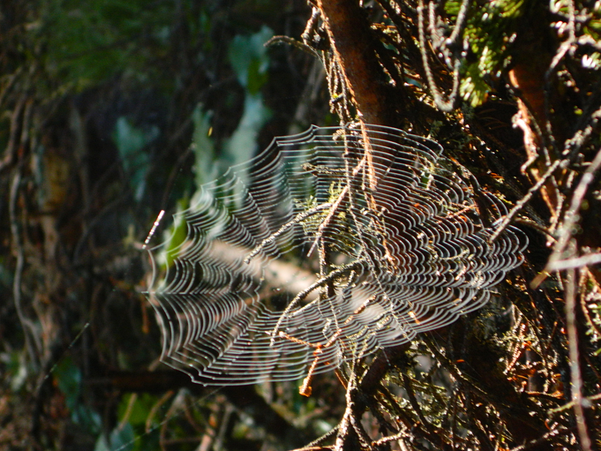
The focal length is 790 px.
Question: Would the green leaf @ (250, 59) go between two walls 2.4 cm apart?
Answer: No.

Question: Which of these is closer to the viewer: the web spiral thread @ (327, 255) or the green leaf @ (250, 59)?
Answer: web spiral thread

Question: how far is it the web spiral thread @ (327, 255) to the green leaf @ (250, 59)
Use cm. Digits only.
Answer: 40.9

